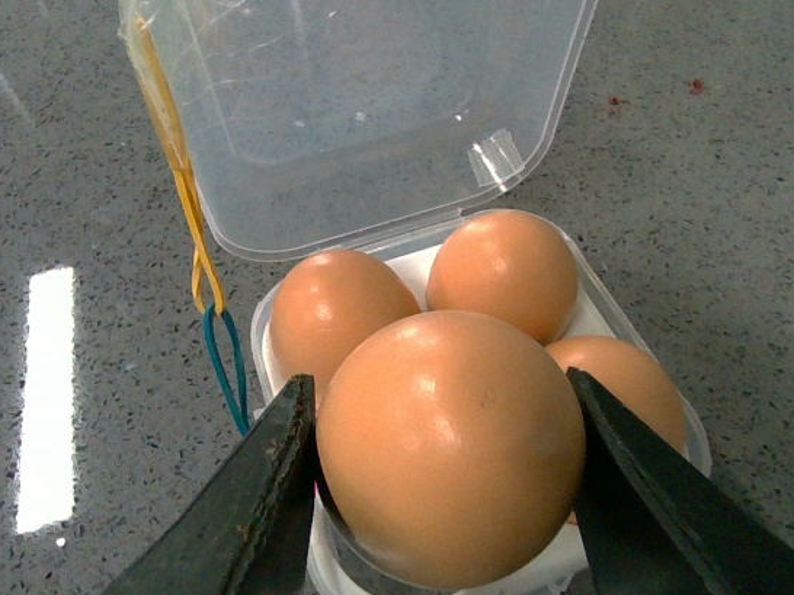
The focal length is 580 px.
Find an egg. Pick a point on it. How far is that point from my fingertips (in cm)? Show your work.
Where the fingertips would meet: at (424, 393), depth ~ 10.0 cm
Egg: at (451, 429), depth ~ 7.6 cm
Ahead = object depth - fingertip depth = 7.6 - 10.0 = -2.4 cm
Right of the fingertips ~ 0.2 cm
Down from the fingertips ~ -0.1 cm
Straight-line distance = sqrt(ahead**2 + right**2 + down**2) = sqrt((-2.4)**2 + 0.2**2 + (-0.1)**2) = 2.4 cm
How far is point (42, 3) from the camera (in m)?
0.362
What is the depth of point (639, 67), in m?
0.301
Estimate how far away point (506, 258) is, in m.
0.148
